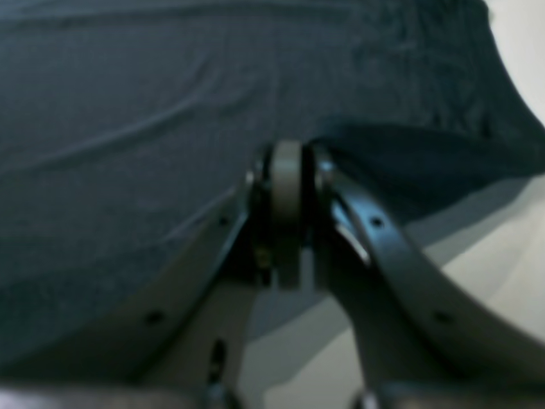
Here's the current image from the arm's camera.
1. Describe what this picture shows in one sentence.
A blurry dark gripper reaches up from the bottom of the view to a dark, creased piece of fabric spread on a pale surface.
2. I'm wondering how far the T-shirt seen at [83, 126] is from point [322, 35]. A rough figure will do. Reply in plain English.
0.21 m or so.
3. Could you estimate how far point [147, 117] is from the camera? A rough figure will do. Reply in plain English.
About 0.28 m from the camera.
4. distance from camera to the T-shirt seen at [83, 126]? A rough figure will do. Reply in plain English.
The depth is 0.29 m.
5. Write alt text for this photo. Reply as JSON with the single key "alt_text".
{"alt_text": "A dark robot gripper over a wrinkled dark grey-blue cloth lying on a pale surface."}
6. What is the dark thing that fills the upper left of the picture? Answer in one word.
Cloth
